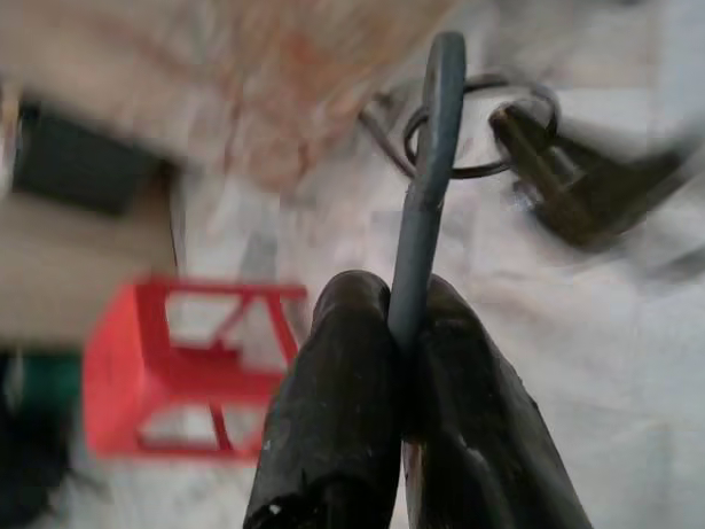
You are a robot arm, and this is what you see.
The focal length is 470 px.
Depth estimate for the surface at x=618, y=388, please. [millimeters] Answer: About 662 mm.
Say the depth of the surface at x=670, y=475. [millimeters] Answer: 603 mm from the camera.
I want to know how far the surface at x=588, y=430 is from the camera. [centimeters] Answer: Its depth is about 68.0 cm.
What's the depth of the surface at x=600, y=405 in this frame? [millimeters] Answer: 675 mm.
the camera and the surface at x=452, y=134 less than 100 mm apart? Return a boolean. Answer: true
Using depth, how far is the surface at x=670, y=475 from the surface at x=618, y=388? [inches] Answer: ~4.7 in
